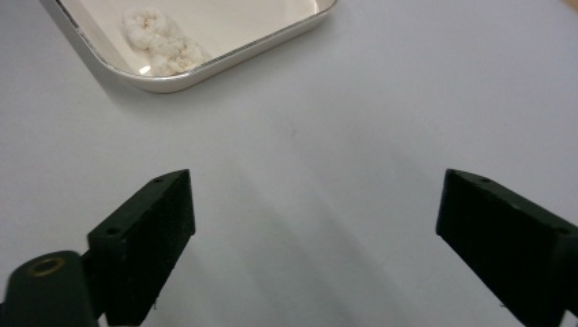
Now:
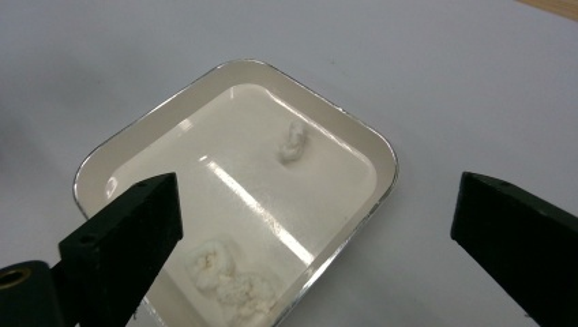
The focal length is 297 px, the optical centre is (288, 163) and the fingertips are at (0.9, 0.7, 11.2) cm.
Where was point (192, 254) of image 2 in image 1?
[132, 10]
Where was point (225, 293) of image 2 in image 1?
[158, 43]
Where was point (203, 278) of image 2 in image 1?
[139, 32]
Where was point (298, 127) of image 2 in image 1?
out of view
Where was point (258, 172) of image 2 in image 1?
out of view
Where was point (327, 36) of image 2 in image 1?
out of view
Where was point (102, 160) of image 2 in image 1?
out of view
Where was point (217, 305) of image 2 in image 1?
[145, 60]
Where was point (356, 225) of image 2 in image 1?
[294, 23]
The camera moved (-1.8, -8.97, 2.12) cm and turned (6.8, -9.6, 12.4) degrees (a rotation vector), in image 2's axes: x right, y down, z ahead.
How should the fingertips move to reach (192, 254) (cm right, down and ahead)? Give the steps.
In image 1: (132, 10)
Lens distortion: small
Corrected for the turn = (132, 10) rotated by (-6.8, 9.6, -12.4) degrees = (174, 88)
Disparity in y = 88 − 254 = -166 px
Pixels from centre = 88 − 163 = -75 px
Depth = (focal length × move down − pixels from centre × move ahead) / disparity = (297 × (-8.97) − (-75) × 2.12) / (-166) = (-2664.09 − (-159)) / (-166) = -2505.09 / (-166) = 15.1 cm
Right of the camera = (x − centre x) × depth / focal length = (192 − 288) × 15.1 / 297 = -4.9 cm
Down from the camera = (y − centre y) × depth / focal length = (254 − 163) × 15.1 / 297 = 4.6 cm
Offset = (right, down, depth) − fingertips = (-4.9, 4.6, 15.1) − (0.9, 0.7, 11.2) = (-5.8, 3.9, 3.9) cm
Between the fingers? no
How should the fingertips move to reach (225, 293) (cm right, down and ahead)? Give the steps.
In image 1: (158, 43)
Lens distortion: small
Corrected for the turn = (158, 43) rotated by (-6.8, 9.6, -12.4) degrees = (200, 110)
Disparity in y = 110 − 293 = -183 px
Pixels from centre = 110 − 163 = -53 px
Depth = (focal length × move down − pixels from centre × move ahead) / disparity = (297 × (-8.97) − (-53) × 2.12) / (-183) = (-2664.09 − (-112.36)) / (-183) = -2551.73 / (-183) = 13.9 cm
Right of the camera = (x − centre x) × depth / focal length = (225 − 288) × 13.9 / 297 = -2.9 cm
Down from the camera = (y − centre y) × depth / focal length = (293 − 163) × 13.9 / 297 = 6.1 cm
Offset = (right, down, depth) − fingertips = (-2.9, 6.1, 13.9) − (0.9, 0.7, 11.2) = (-3.8, 5.4, 2.7) cm
Between the fingers? no
